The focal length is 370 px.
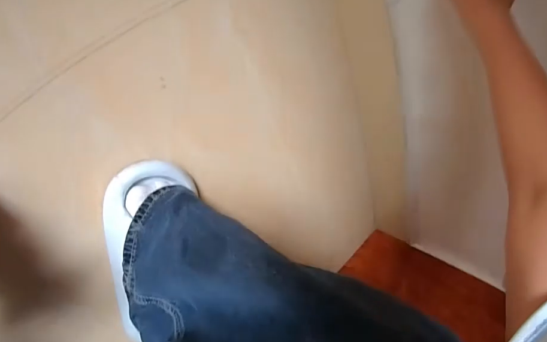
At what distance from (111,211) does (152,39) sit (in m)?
0.194

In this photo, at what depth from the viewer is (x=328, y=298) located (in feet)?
0.621

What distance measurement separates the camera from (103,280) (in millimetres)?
395

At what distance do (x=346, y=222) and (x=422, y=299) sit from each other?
0.762 ft

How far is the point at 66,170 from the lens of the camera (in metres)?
0.340

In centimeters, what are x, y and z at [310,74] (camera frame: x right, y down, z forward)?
(5.6, -14.6, 54.0)

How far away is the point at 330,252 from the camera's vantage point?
769 millimetres

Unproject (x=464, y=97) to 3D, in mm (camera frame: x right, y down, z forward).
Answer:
(292, -122, 504)

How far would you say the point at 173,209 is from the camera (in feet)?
1.063

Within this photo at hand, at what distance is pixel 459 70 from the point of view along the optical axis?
482mm

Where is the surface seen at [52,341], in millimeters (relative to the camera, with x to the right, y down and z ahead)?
(-282, 206, 365)

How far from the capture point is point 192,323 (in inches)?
10.88

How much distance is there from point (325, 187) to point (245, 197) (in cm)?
18.1

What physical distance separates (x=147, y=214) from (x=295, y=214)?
1.086 feet

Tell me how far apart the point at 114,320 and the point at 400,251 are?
635 millimetres

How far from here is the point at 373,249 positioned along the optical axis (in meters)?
0.819

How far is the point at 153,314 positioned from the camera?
1.137 ft

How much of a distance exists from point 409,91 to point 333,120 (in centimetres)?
13.8
